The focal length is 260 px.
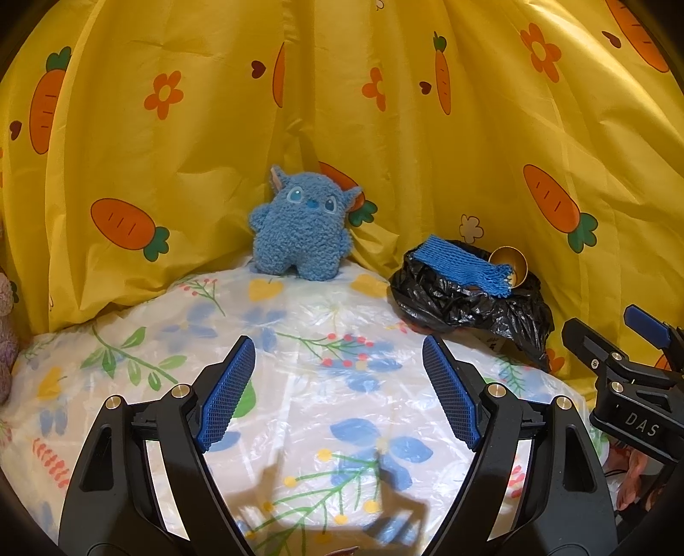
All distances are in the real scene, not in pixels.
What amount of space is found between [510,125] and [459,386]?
434mm

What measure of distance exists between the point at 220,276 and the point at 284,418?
285 millimetres

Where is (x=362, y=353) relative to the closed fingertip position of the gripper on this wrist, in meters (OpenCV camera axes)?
(0.031, 0.073, 0.205)

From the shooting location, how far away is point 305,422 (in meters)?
0.236

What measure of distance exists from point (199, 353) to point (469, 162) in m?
0.563

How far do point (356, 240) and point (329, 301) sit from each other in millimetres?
187

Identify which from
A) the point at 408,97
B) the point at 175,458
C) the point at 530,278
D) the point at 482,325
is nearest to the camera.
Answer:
the point at 175,458

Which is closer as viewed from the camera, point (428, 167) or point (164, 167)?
point (164, 167)

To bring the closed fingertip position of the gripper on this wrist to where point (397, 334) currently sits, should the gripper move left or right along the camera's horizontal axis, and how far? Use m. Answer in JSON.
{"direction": "right", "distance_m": 0.086}

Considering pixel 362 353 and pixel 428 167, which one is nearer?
pixel 362 353

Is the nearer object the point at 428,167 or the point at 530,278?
the point at 530,278

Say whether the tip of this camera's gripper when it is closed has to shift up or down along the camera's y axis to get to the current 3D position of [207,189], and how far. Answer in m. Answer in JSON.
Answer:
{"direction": "up", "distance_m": 0.171}

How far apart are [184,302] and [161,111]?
12.48 inches

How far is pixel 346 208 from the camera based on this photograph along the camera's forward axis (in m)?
0.513

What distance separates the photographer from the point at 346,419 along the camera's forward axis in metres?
0.242

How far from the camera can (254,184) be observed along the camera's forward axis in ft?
1.455

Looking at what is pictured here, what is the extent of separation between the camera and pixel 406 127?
0.479m

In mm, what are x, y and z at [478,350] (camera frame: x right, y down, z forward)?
(204, 115, 333)

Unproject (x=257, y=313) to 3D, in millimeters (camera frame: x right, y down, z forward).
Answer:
(-125, 63, 382)

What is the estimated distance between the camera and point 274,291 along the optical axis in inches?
16.82

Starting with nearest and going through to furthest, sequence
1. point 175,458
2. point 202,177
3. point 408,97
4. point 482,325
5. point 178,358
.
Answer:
point 175,458 < point 178,358 < point 482,325 < point 202,177 < point 408,97

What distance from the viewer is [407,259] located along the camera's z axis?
17.34 inches

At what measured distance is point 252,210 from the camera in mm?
460

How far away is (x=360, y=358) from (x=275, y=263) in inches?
9.38

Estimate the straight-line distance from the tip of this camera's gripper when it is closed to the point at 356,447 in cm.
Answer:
16.0

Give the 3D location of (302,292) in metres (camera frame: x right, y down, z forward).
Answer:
(-0.061, 0.034, 0.428)

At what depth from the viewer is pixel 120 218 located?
319 millimetres
